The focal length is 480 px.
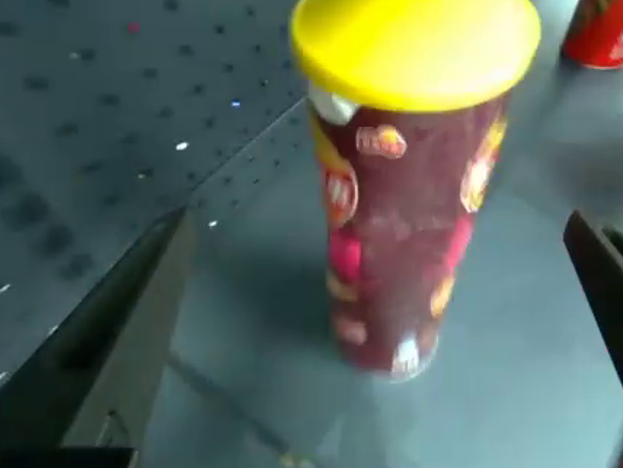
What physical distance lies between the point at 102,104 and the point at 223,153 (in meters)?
0.10

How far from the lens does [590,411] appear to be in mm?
256

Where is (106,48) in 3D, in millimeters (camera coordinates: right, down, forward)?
(-100, -91, 251)

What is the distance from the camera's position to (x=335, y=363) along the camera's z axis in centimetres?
29.5

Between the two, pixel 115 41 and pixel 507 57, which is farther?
pixel 115 41

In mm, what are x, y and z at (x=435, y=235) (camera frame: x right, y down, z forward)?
(47, 1, 176)

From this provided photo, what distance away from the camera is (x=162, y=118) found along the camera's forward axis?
29.6 centimetres

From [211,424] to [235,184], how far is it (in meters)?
0.17

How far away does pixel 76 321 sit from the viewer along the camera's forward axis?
0.09m

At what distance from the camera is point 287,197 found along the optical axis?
39.0 centimetres

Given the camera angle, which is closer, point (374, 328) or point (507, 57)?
point (507, 57)

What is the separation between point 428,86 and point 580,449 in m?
0.23

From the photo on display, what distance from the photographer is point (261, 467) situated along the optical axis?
26.3 centimetres

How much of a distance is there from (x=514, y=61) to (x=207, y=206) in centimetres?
26.6

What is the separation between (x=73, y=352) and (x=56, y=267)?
22.3 cm

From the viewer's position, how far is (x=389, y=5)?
5.38 inches

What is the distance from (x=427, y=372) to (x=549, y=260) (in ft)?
0.40

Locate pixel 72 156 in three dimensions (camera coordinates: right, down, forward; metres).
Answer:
(-0.122, -0.039, 0.261)

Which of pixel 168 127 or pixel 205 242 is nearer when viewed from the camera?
pixel 168 127

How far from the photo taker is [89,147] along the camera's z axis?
0.877ft

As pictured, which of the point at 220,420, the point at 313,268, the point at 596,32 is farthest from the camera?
the point at 596,32

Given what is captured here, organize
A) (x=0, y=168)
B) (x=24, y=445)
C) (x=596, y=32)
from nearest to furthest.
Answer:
(x=24, y=445)
(x=0, y=168)
(x=596, y=32)

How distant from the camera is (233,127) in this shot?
0.35 metres
